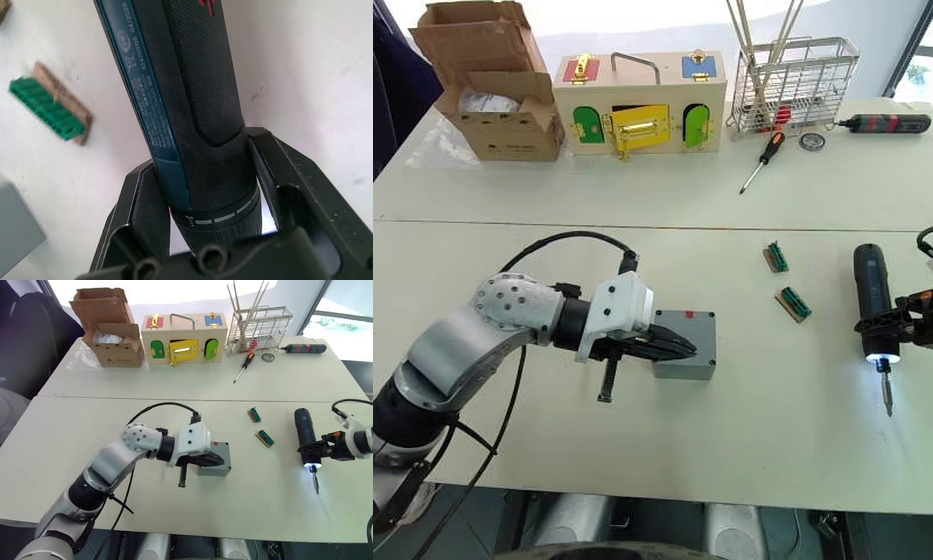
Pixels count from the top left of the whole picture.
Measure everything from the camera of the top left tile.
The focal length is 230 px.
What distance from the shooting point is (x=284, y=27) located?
8.1cm

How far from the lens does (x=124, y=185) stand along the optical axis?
7.9 cm

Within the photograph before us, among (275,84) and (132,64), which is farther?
(275,84)

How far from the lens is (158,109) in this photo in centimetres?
6.5

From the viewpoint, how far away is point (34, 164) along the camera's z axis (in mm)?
156

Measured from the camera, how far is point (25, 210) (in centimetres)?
18.4

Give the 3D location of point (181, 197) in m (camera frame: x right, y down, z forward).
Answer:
(-0.002, 0.020, 0.078)

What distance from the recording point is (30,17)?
11.3 cm

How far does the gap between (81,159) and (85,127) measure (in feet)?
0.069

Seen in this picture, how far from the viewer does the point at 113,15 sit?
0.060 meters

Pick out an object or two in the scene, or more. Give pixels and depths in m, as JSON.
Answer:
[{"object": "electric screwdriver", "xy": [192, 87], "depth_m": 0.065}]

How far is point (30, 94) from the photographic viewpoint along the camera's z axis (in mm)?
125

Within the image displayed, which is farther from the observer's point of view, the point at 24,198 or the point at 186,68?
the point at 24,198

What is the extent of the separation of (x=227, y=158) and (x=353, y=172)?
64 mm

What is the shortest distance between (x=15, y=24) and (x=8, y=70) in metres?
0.029

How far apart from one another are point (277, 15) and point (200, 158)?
0.057 m

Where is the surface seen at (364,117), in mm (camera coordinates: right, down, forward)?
(68, -8, 88)

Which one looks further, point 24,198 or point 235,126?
point 24,198
